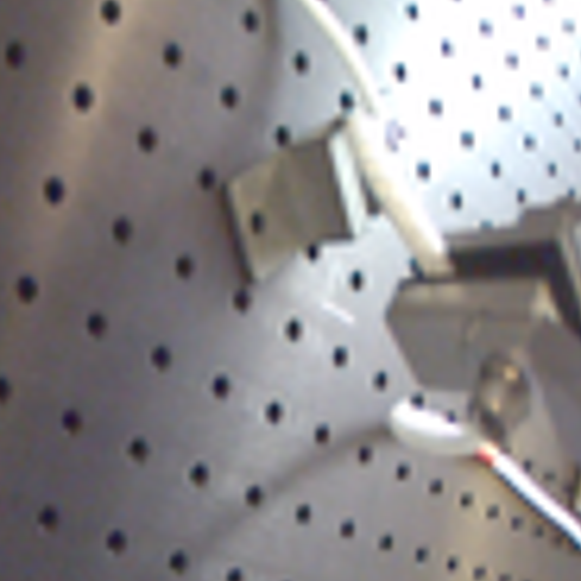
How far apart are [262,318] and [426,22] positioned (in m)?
0.135

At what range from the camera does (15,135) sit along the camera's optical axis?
7.47 inches

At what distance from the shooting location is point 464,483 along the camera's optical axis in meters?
0.314

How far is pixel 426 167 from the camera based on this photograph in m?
0.296

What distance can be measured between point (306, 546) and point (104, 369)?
10.0 centimetres

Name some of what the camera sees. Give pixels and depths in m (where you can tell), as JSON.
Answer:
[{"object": "cable", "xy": [337, 34]}, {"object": "fixture", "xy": [293, 198], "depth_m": 0.241}]

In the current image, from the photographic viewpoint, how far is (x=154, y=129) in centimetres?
21.8

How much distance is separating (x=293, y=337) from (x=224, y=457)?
0.149ft

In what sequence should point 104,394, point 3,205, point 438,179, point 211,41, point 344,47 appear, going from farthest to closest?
point 438,179
point 344,47
point 211,41
point 104,394
point 3,205

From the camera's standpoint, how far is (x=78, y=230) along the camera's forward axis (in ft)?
0.665

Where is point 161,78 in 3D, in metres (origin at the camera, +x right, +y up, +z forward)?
(-0.044, 0.054, 0.218)

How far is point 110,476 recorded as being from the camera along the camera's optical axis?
0.210 meters

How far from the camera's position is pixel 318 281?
0.258 metres

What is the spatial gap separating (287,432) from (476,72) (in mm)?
168

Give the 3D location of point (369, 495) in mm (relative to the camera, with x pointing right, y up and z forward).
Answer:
(34, -66, 276)

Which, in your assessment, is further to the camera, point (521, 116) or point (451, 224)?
point (521, 116)

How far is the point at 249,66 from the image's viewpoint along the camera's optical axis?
239 millimetres

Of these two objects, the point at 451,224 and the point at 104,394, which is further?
the point at 451,224
